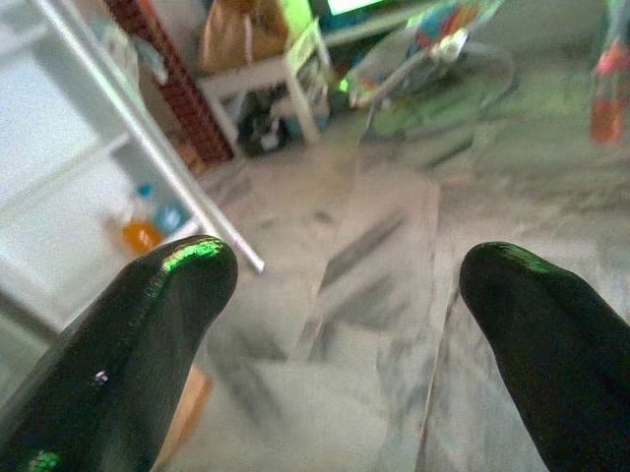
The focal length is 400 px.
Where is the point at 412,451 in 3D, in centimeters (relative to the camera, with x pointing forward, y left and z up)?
(76.6, -18.5, -41.6)

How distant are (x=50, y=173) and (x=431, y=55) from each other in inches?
48.22

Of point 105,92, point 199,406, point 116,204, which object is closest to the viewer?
point 105,92

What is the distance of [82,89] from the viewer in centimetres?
72.1

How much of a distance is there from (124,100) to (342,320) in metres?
0.699

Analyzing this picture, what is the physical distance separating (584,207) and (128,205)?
1100 millimetres

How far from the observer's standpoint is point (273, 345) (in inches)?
41.63

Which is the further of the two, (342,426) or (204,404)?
(204,404)

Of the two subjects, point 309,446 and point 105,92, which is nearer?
point 105,92

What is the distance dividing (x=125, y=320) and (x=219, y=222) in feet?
3.787

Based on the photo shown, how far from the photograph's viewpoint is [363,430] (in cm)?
82.5

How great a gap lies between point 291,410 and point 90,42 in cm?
83.9

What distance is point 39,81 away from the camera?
0.701 meters

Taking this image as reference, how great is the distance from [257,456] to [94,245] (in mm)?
568

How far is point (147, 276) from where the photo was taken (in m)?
0.070

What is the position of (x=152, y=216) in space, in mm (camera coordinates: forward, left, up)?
(854, 352, 41)

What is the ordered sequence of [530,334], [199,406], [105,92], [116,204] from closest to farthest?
1. [530,334]
2. [105,92]
3. [116,204]
4. [199,406]

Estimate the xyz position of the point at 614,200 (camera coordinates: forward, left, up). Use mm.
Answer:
(1003, -753, 91)

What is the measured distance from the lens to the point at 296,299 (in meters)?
1.150

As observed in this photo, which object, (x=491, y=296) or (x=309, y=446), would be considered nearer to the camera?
(x=491, y=296)

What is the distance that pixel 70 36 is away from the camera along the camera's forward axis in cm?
65.1

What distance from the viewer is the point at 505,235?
104.8 centimetres

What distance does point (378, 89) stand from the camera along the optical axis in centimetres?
146.2
